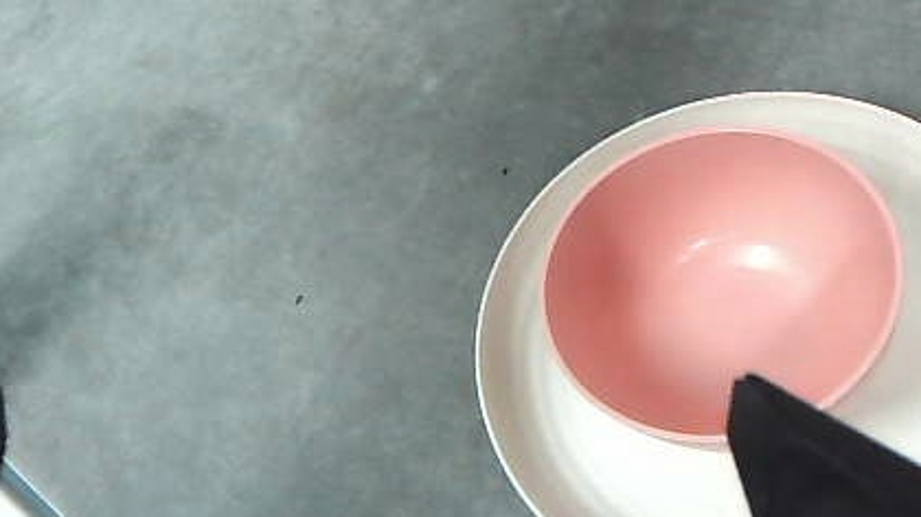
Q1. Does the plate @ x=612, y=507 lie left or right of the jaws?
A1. right

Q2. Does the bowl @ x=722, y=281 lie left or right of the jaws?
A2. right

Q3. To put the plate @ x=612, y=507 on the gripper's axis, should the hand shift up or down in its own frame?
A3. down

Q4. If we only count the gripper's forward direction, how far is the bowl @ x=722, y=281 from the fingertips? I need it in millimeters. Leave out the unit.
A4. 248

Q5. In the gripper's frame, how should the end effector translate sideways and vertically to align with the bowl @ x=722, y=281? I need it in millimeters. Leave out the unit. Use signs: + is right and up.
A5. (142, -112)

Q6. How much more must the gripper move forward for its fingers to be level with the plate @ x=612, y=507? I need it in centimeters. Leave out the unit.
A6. 19.4

